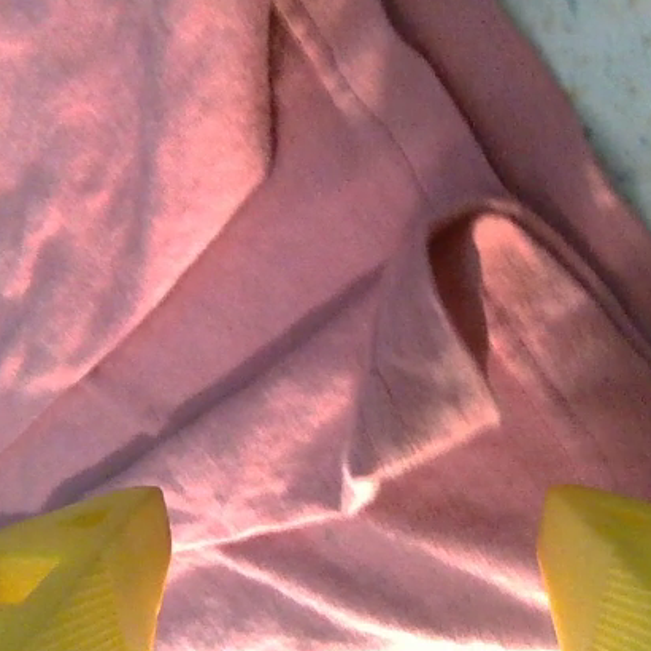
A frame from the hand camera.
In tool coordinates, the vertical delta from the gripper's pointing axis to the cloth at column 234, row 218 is 2.3 centimetres up.
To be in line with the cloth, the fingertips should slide 2.7 centimetres to the left.
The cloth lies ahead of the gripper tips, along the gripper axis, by 6.7 centimetres.
